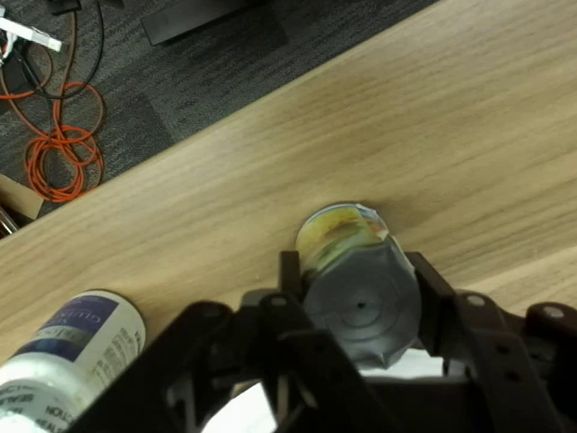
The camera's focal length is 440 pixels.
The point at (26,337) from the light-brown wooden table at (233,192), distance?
Approximately 14.2 centimetres
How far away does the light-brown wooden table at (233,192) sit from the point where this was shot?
Approximately 20.6 centimetres
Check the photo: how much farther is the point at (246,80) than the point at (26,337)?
Approximately 97.5 centimetres
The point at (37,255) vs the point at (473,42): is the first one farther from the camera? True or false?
True
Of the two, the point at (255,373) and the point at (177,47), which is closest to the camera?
The point at (255,373)
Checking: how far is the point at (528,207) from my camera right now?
Approximately 20.4 centimetres
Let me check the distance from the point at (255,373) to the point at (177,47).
Approximately 121.6 centimetres
